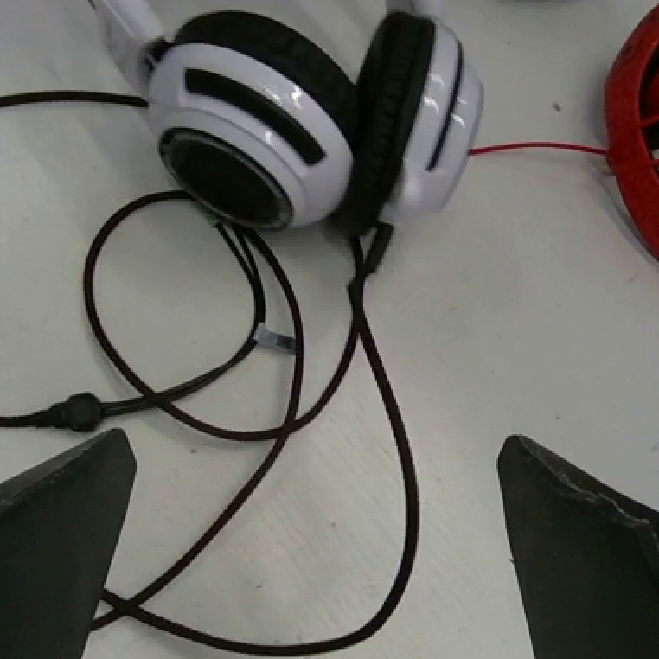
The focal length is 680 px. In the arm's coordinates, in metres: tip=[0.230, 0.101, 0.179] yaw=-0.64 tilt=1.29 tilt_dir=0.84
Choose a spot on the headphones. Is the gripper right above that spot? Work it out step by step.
Headphones: at (263, 128)
Where the gripper would land: (220, 551)
Error right in the image: about -0.005 m (measured in the arm's xy plane; from this camera angle, the point appears right of the landing spot)
Error up in the image: about 0.148 m
Image right, in the arm's axes = (cos(yaw), sin(yaw)) = (cos(-0.64), sin(-0.64)) = (0.802, -0.597)
Image up, in the arm's axes = (-sin(yaw), cos(yaw)) = (0.597, 0.802)
Move = error right * image right + error up * image up = -0.005 * (0.802, -0.597) + 0.148 * (0.597, 0.802) = (0.084, 0.122) m
Target = tip + move = (0.230, 0.101) + (0.084, 0.122) = (0.314, 0.223) m
Length of the move = sqrt(0.084^2 + 0.122^2) = 0.148 m
Lined up (within 0.02 m)? 0.148 >= 0.02, so no
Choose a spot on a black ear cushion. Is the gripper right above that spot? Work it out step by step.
Black ear cushion: at (248, 33)
Where the gripper would land: (220, 551)
Error right in the image: about -0.017 m (measured in the arm's xy plane; from this camera angle, the point appears right of the landing spot)
Error up in the image: about 0.175 m
Image right, in the arm's axes = (cos(yaw), sin(yaw)) = (cos(-0.64), sin(-0.64)) = (0.802, -0.597)
Image up, in the arm's axes = (-sin(yaw), cos(yaw)) = (0.597, 0.802)
Move = error right * image right + error up * image up = -0.017 * (0.802, -0.597) + 0.175 * (0.597, 0.802) = (0.091, 0.150) m
Target = tip + move = (0.230, 0.101) + (0.091, 0.150) = (0.321, 0.251) m
Length of the move = sqrt(0.091^2 + 0.150^2) = 0.175 m
Lined up (within 0.02 m)? 0.175 >= 0.02, so no
